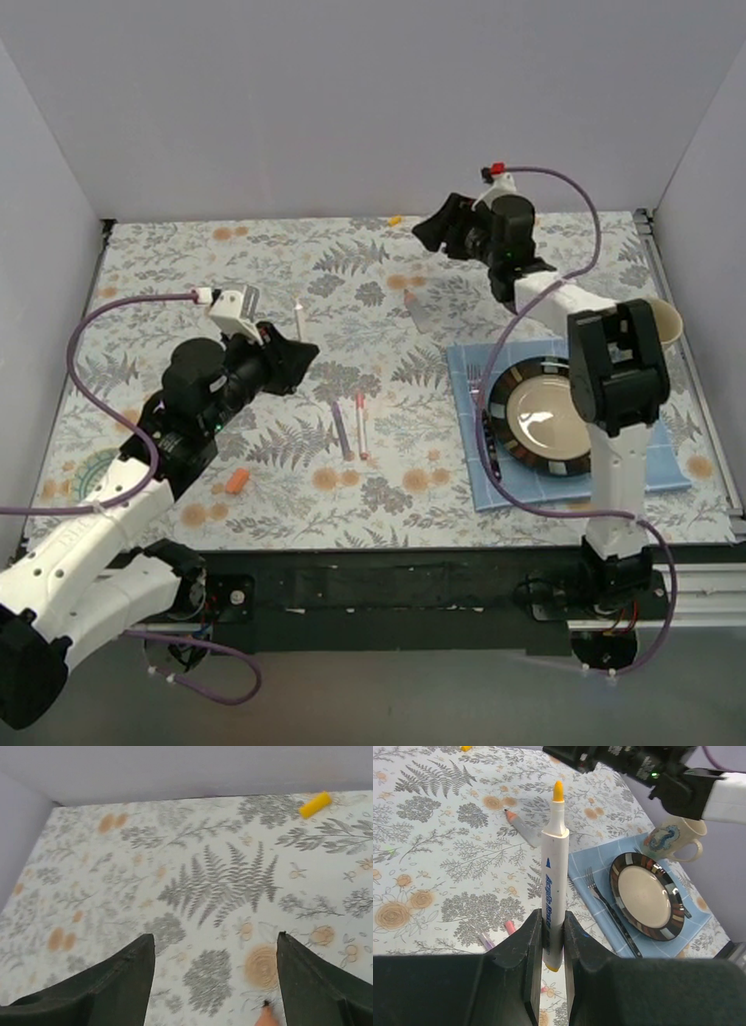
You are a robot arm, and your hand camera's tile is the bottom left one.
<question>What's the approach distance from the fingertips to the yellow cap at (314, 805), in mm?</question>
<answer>187 millimetres from the fingertips.</answer>
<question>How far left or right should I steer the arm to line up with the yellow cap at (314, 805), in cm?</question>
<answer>Estimate: 9.2 centimetres to the right.</answer>
